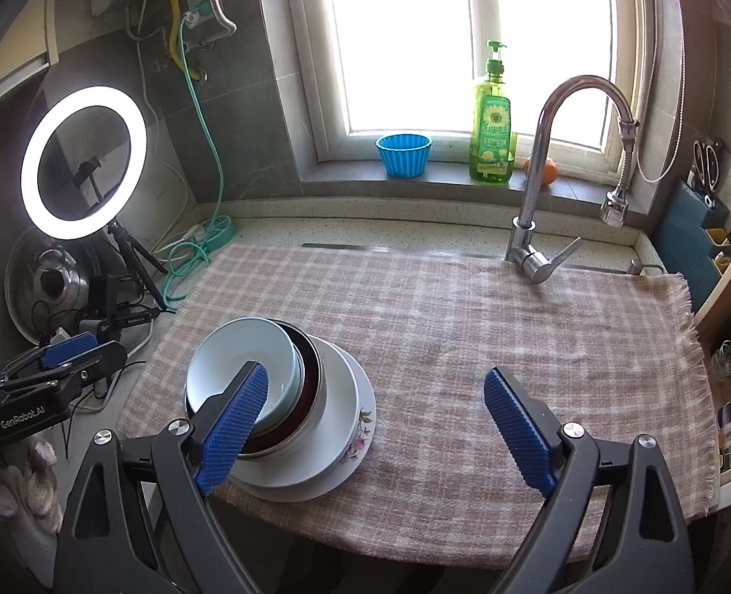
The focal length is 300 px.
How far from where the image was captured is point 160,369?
38.6 centimetres

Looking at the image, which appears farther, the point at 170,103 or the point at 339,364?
the point at 170,103

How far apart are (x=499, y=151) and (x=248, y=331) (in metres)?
0.51

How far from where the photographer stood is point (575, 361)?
314mm

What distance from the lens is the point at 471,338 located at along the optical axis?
1.195ft

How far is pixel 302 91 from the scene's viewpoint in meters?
0.54

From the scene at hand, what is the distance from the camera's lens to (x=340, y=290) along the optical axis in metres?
0.45

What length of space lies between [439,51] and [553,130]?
1.085 ft

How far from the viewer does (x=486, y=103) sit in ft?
1.32

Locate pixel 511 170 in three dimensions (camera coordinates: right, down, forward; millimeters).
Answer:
(282, -244, 493)

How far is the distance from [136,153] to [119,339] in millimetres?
353

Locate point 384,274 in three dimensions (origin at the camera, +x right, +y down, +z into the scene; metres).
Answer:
(0.029, -0.034, 0.461)

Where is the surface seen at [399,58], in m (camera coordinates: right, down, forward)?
(0.069, -0.504, 0.480)

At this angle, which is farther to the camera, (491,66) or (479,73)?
(479,73)

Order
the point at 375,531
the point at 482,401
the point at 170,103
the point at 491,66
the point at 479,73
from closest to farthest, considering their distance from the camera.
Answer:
the point at 375,531 < the point at 482,401 < the point at 491,66 < the point at 479,73 < the point at 170,103

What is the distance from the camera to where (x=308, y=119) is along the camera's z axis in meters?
0.59

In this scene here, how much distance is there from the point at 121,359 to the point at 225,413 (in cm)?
12.9

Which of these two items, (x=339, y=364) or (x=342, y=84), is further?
(x=342, y=84)

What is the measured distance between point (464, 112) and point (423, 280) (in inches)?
16.28

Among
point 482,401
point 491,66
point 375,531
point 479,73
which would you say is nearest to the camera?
point 375,531

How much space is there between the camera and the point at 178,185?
2.119ft

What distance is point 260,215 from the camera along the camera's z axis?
0.69m

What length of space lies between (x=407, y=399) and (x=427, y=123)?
1.908 ft
